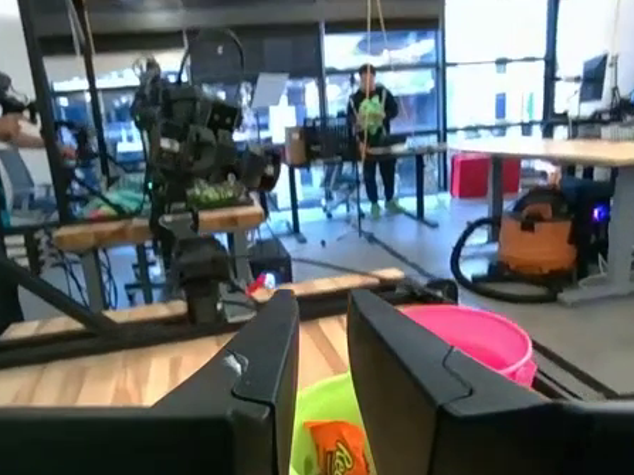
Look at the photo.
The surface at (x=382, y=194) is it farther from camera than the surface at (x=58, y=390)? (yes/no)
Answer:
yes
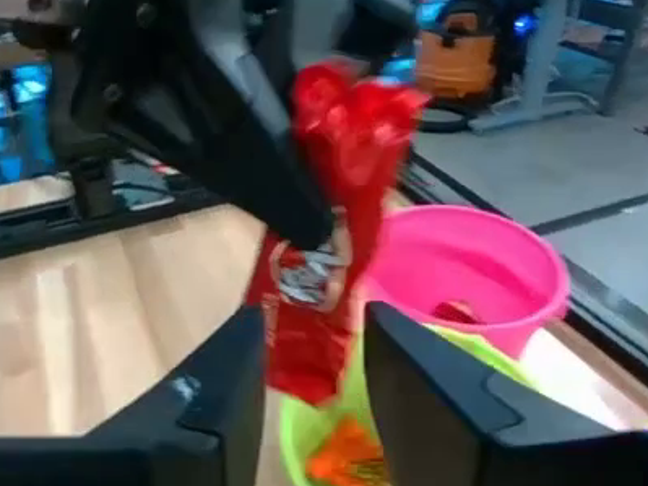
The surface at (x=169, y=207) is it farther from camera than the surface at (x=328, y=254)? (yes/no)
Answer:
yes
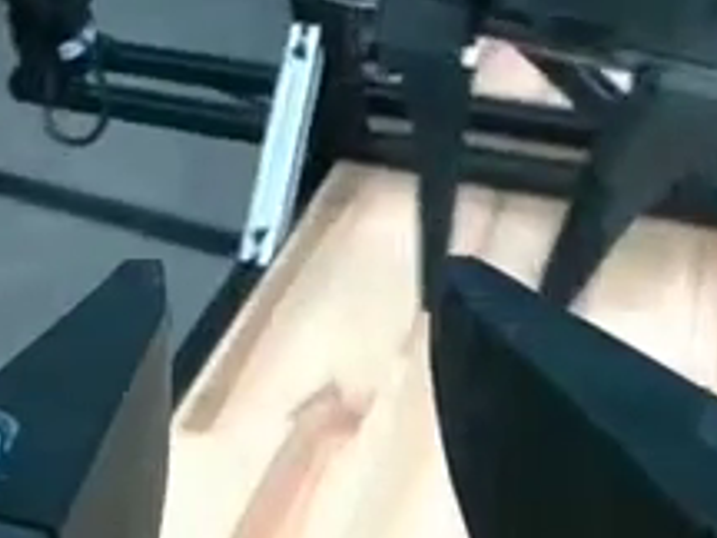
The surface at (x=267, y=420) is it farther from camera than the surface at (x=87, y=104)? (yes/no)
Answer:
no
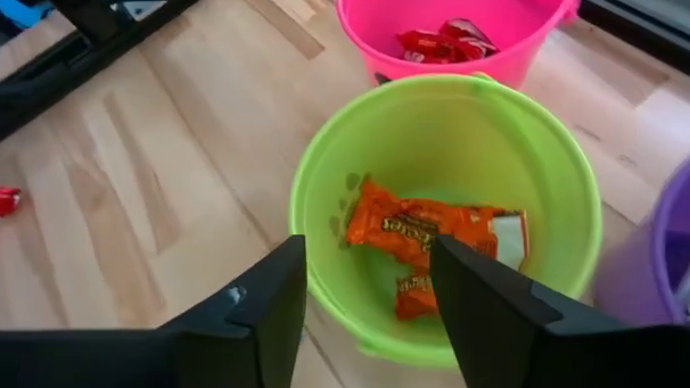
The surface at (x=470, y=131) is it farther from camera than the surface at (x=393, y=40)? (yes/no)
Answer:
no
